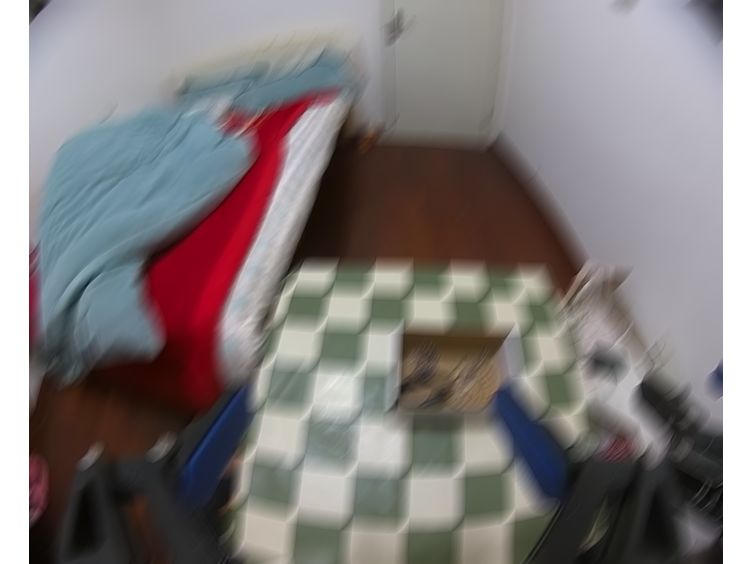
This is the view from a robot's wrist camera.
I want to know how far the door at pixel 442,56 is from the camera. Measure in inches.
62.1 inches
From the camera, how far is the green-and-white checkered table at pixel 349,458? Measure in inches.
13.5 inches
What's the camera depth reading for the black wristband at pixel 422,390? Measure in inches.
16.0 inches
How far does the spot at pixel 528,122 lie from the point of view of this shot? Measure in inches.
57.6 inches
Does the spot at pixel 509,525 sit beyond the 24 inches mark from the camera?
nope
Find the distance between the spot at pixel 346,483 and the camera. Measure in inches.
12.5 inches
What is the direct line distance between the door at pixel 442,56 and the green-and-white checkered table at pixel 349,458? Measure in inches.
89.3 inches
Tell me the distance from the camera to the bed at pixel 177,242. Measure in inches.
22.2 inches
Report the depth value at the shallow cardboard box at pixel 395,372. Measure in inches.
14.1 inches
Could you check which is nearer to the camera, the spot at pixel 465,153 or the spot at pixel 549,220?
the spot at pixel 549,220
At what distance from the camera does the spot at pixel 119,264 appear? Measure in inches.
16.5 inches
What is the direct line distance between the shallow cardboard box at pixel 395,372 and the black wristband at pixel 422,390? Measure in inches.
3.2 inches
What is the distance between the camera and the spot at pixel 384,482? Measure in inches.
12.6 inches
